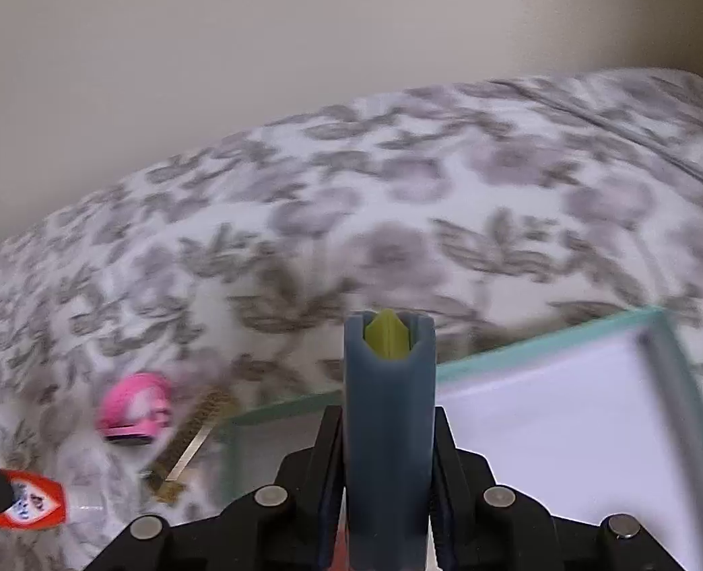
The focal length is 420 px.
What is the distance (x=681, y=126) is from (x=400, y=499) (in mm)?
367

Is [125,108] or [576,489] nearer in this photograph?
[576,489]

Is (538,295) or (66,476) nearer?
(538,295)

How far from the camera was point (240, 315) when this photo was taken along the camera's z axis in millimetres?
275

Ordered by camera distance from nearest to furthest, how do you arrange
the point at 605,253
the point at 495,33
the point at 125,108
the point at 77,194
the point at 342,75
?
the point at 605,253 < the point at 495,33 < the point at 342,75 < the point at 125,108 < the point at 77,194

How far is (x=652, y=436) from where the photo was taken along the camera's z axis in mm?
150

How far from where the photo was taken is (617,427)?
160mm

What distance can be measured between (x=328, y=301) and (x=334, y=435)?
0.533ft

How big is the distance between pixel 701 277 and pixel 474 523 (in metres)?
0.225

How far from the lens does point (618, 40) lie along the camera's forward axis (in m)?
0.298

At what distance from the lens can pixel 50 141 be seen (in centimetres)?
43.9

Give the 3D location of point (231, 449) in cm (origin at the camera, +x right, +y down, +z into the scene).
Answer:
(-6.2, 8.3, 19.5)

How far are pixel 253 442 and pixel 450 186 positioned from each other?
209 mm

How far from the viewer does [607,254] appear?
21.4cm

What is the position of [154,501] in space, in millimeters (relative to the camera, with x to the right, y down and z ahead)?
(-128, 134, 216)

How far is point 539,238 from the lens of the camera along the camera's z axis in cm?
23.5

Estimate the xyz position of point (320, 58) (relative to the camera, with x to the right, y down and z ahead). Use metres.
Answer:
(-0.033, -0.221, 0.361)

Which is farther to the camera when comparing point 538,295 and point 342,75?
point 342,75

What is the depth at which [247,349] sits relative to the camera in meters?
0.257

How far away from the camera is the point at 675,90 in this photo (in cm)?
27.4

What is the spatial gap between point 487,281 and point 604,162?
138 millimetres

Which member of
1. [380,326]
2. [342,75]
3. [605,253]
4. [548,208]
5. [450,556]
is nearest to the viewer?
[450,556]

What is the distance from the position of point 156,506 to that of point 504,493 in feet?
0.755
